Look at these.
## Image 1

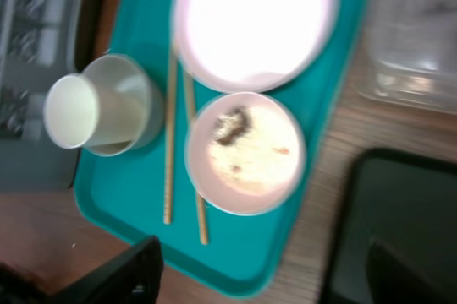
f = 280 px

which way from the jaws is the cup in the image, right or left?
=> left
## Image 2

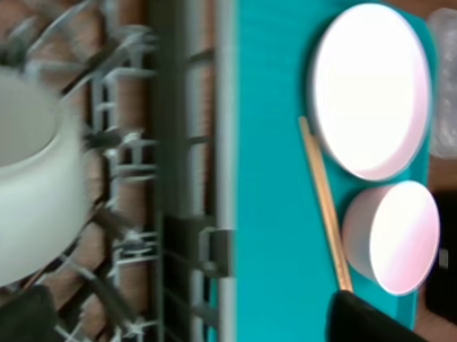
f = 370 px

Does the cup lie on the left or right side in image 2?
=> right
